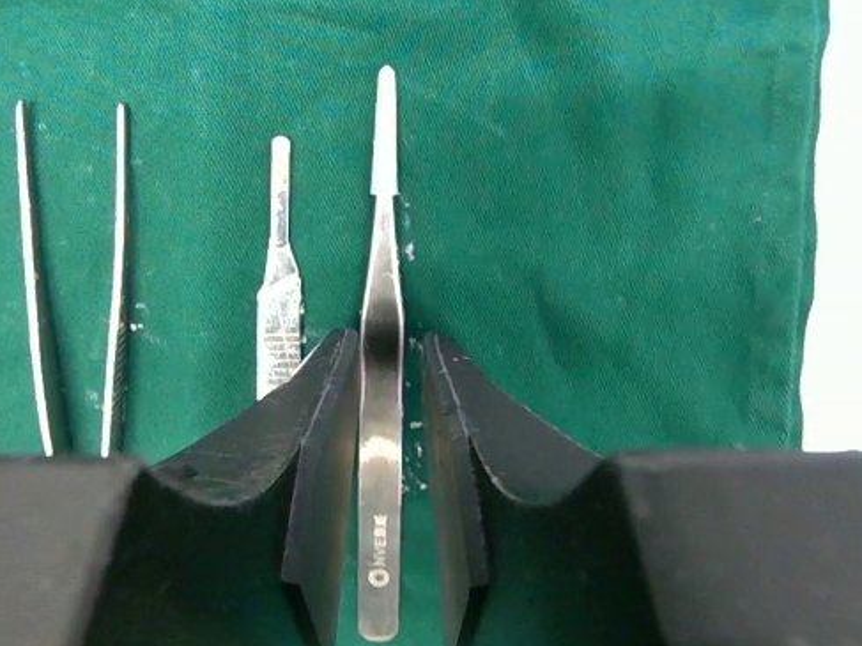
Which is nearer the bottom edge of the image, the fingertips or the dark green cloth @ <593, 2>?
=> the fingertips
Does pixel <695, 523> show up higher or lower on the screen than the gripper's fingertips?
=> lower
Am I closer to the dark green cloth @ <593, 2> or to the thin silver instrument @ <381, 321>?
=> thin silver instrument
